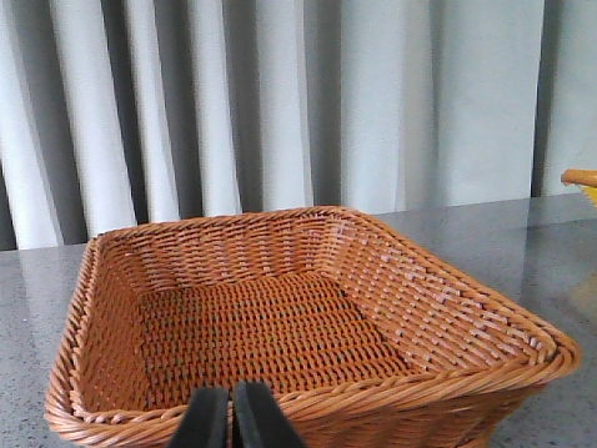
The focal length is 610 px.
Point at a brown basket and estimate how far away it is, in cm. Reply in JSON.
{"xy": [394, 361], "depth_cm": 39.6}
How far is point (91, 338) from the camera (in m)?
0.345
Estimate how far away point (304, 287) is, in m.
0.525
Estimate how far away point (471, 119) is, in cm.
77.9
